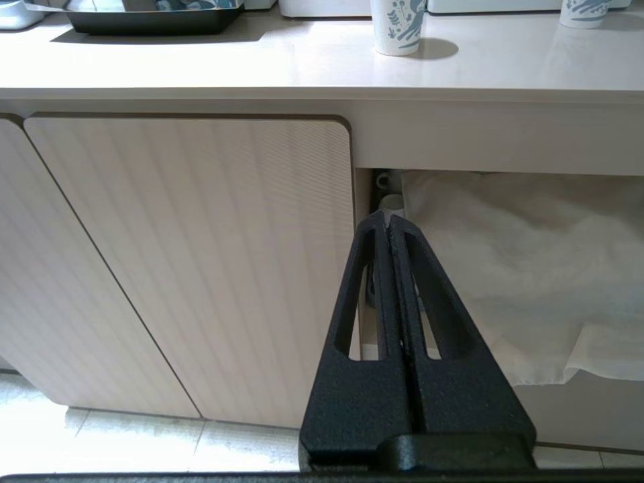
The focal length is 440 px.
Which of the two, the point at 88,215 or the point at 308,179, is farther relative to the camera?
the point at 88,215

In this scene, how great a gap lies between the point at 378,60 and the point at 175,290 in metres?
0.492

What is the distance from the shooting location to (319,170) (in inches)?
21.05

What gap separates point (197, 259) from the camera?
686 millimetres

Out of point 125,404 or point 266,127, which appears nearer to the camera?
point 266,127

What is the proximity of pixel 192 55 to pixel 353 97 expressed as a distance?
23.4 centimetres

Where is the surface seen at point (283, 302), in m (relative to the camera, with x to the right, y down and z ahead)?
(-0.062, 0.101, 0.729)

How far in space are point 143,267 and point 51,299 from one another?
24.6cm

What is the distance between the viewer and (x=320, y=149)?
51.5 cm

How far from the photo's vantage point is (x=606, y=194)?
716mm

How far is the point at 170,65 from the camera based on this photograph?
21.51 inches

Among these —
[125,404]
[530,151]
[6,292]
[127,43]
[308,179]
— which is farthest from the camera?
[125,404]

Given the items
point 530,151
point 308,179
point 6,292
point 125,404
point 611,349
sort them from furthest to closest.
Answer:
point 125,404 > point 6,292 > point 611,349 > point 308,179 > point 530,151

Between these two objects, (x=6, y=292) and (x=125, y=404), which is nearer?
(x=6, y=292)

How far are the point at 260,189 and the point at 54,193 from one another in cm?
30.4

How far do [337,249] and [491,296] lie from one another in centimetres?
32.5

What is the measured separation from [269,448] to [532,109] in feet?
3.187

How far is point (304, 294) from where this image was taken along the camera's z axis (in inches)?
27.68

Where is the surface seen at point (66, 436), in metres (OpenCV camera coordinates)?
(-0.662, 0.508, 1.168)

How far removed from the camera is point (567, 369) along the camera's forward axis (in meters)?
0.737

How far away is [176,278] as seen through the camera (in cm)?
72.7

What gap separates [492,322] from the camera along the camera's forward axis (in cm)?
76.5

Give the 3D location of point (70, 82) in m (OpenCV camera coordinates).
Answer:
(-0.293, -0.187, 0.529)
